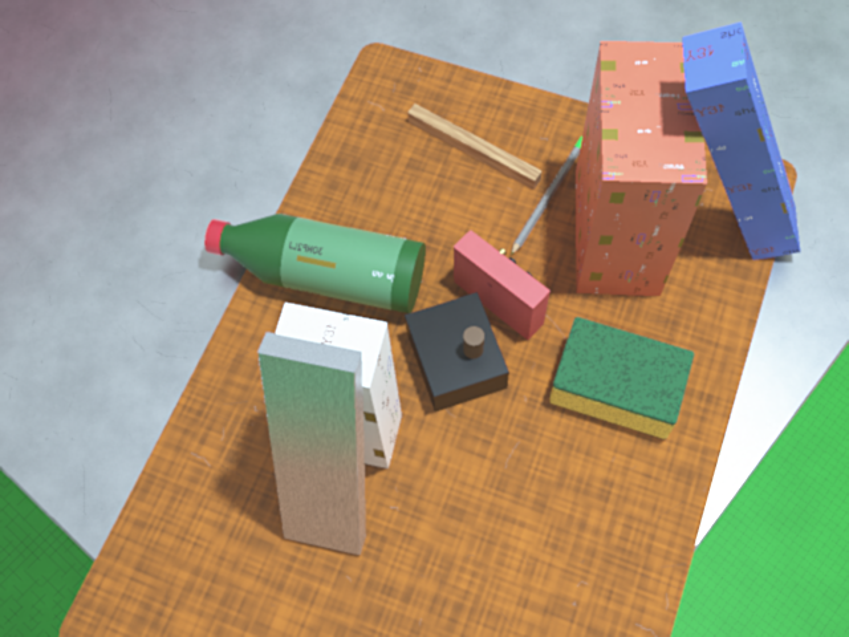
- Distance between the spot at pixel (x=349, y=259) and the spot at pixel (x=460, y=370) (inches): 5.1
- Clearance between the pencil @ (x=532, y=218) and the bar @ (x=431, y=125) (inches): 0.4
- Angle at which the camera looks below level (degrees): 65
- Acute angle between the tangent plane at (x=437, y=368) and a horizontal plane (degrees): 0
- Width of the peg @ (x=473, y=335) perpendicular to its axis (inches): 0.6
